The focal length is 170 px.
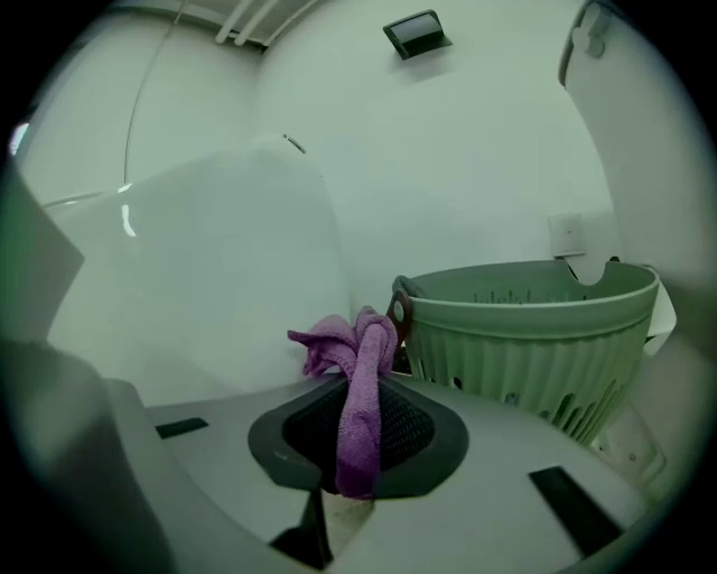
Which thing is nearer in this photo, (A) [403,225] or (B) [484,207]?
(B) [484,207]

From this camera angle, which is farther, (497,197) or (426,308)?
(497,197)

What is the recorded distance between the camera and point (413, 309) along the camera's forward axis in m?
0.139

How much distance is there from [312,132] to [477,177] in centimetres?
64.0

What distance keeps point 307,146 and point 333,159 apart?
18.9cm

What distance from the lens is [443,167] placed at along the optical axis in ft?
1.115

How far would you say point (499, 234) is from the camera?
30.6 centimetres

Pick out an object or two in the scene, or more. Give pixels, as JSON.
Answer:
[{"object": "green slatted basket", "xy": [537, 325]}]

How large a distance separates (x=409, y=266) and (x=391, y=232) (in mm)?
106

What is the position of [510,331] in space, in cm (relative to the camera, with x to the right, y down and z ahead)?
(9.5, 2.8, 8.4)

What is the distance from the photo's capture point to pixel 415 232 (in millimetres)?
416

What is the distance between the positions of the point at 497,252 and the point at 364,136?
19.97 inches

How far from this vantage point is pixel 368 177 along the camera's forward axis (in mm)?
454

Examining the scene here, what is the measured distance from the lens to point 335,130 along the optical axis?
473mm

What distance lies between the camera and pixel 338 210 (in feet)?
1.758

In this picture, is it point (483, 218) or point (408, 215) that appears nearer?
point (483, 218)

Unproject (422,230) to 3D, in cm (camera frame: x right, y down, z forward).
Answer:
(15.8, -14.4, 40.3)

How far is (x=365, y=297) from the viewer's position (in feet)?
1.759
